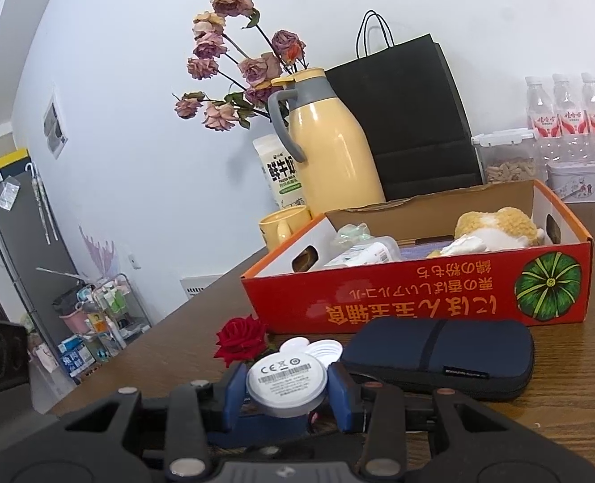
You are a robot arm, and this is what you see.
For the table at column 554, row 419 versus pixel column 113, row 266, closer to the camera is the table at column 554, row 419.
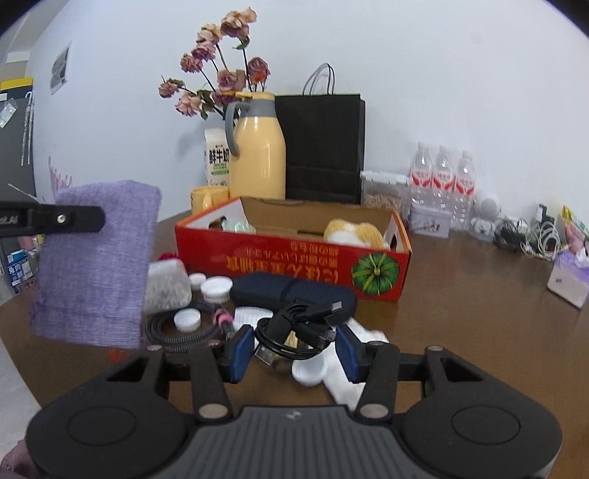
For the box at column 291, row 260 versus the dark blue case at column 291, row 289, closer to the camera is the dark blue case.
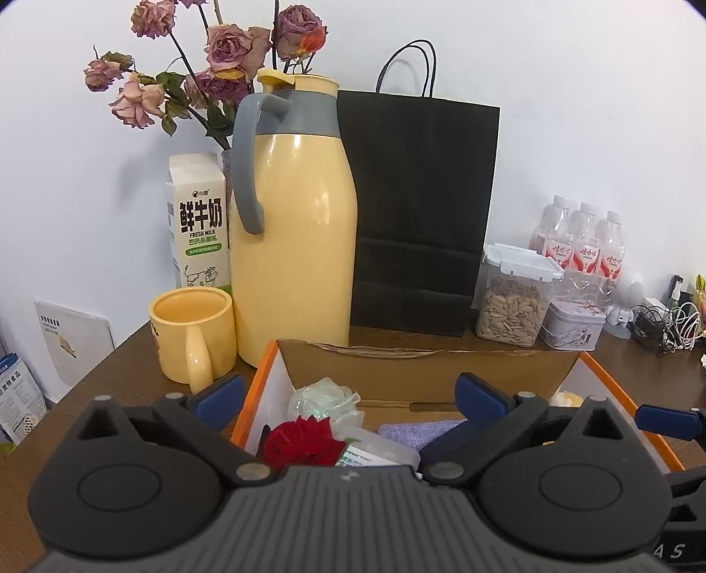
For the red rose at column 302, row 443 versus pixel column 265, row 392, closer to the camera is the red rose at column 302, row 443.
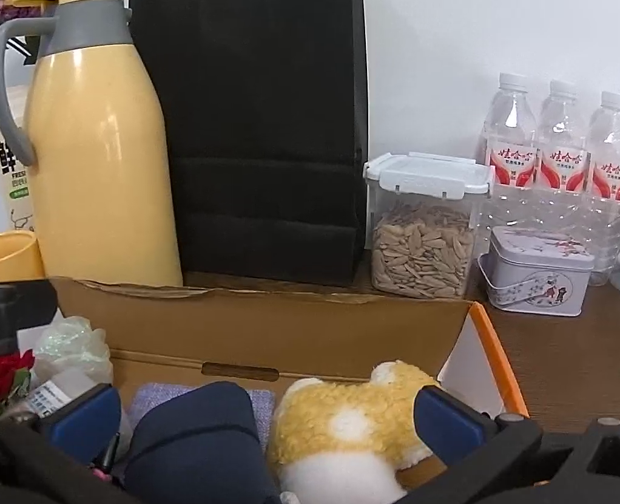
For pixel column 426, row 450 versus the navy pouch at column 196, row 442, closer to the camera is the navy pouch at column 196, row 442.
